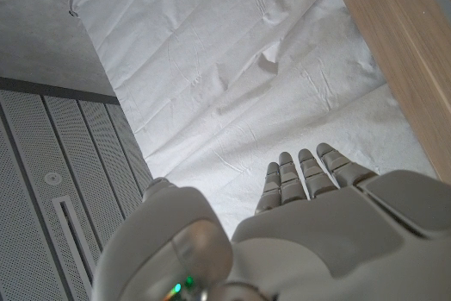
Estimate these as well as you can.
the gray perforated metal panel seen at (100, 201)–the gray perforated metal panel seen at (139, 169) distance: 40.8 centimeters
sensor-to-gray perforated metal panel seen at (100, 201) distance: 124.7 centimeters
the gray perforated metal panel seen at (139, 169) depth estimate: 161.3 centimeters
